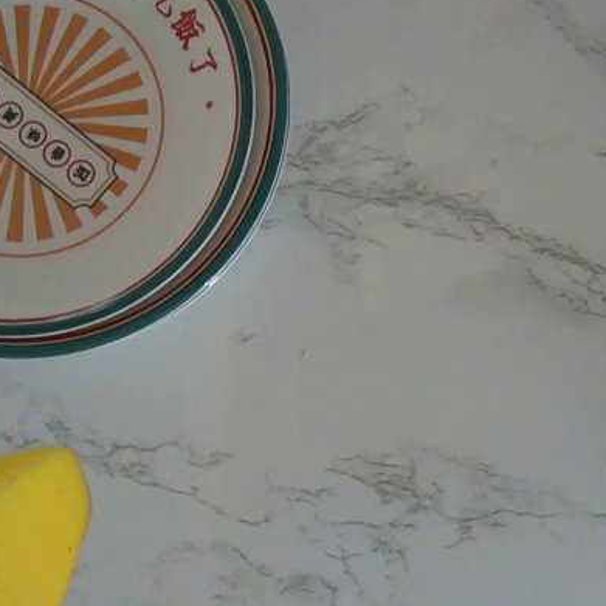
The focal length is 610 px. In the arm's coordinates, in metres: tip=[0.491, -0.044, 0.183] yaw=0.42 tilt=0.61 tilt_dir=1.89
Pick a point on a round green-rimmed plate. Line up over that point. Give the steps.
Round green-rimmed plate: at (73, 86)
Where the gripper would land: (367, 400)
Gap right in the picture: about -0.123 m
Gap up in the picture: about 0.128 m
Picture right, in the arm's axes = (cos(yaw), sin(yaw)) = (cos(0.42), sin(0.42)) = (0.913, 0.408)
Picture up, in the arm's axes = (-sin(yaw), cos(yaw)) = (-0.408, 0.913)
Move = gap right * picture right + gap up * picture up = -0.123 * (0.913, 0.408) + 0.128 * (-0.408, 0.913) = (-0.165, 0.067) m
Target = tip + move = (0.491, -0.044) + (-0.165, 0.067) = (0.326, 0.023) m
Length of the move = sqrt((-0.165)^2 + 0.067^2) = 0.178 m
Lined up to begin with (within 0.02 m)? 0.178 >= 0.02, so no
